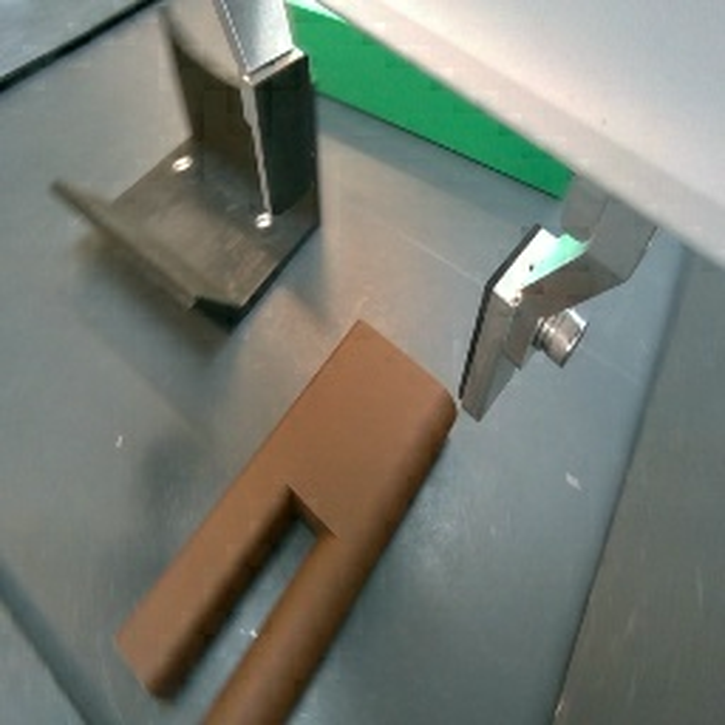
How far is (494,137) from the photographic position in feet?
1.024

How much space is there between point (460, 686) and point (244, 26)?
0.197m

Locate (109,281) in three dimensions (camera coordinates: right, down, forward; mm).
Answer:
(-152, -38, 272)

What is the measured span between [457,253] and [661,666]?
0.193m

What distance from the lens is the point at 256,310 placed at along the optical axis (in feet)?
0.865

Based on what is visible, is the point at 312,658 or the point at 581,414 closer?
the point at 312,658

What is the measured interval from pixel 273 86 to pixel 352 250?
144 millimetres

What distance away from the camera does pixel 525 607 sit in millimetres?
191

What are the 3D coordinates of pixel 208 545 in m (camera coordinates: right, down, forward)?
(-0.059, 0.055, 0.178)

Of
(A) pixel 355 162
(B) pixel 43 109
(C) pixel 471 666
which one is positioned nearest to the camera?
(C) pixel 471 666

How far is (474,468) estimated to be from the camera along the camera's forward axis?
22.0 cm

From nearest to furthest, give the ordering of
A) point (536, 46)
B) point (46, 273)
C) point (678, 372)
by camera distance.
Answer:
point (536, 46)
point (678, 372)
point (46, 273)

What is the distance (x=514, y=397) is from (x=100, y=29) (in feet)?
1.444

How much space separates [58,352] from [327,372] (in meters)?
0.158

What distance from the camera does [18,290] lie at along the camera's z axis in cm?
26.9

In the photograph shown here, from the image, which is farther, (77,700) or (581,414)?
(581,414)

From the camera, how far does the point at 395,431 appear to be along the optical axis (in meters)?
0.202

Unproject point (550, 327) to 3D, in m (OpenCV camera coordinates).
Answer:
(0.050, -0.007, 0.111)

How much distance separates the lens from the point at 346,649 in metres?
0.183

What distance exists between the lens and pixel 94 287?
0.270 metres

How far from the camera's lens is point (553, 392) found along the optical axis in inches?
9.48

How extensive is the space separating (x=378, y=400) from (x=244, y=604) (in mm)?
90
